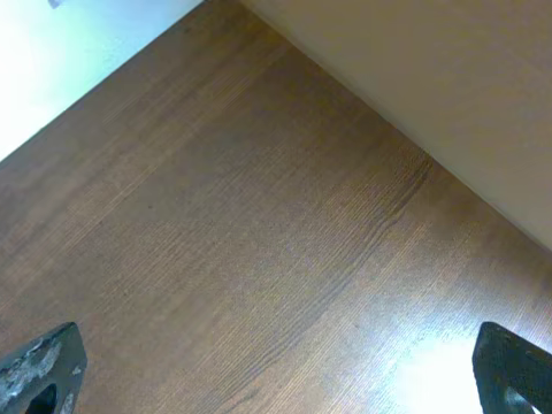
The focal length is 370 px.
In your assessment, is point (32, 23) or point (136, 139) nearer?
point (32, 23)

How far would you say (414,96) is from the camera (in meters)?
0.450

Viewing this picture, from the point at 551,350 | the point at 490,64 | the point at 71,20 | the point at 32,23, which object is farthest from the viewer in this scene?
the point at 551,350

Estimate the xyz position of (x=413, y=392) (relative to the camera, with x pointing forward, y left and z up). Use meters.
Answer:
(0.423, -0.158, -0.213)

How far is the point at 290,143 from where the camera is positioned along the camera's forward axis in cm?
50.2

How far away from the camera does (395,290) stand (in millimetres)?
455

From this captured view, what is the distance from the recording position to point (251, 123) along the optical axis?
1.663 feet

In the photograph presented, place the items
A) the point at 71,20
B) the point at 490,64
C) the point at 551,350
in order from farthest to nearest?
the point at 551,350, the point at 71,20, the point at 490,64

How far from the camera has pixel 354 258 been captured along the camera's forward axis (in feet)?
1.519

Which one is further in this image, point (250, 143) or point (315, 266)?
point (250, 143)

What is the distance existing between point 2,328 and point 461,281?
21.36 inches

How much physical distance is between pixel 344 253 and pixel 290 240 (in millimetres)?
69

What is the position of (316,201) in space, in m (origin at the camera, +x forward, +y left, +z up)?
(0.481, -0.053, 0.007)

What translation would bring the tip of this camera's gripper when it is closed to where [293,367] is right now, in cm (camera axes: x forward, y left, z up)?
(33.0, -1.9, -14.8)

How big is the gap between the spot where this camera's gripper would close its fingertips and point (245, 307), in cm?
35.7

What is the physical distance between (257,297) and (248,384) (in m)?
0.096

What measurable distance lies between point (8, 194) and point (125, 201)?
0.469ft

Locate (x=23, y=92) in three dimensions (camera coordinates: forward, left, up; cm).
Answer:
(42.8, 28.9, 13.1)

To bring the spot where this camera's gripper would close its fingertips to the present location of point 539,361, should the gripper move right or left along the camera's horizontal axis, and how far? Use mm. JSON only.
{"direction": "right", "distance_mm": 50}

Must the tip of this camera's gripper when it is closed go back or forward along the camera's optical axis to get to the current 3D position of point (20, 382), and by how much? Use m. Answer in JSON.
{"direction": "back", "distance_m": 0.024}

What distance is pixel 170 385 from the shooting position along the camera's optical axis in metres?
0.413

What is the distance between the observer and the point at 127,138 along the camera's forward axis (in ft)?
1.611

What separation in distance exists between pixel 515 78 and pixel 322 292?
0.299m

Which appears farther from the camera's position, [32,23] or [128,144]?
[128,144]

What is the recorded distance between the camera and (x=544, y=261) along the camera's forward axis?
47.4 cm

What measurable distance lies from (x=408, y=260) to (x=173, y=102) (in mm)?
374

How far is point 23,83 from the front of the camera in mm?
420
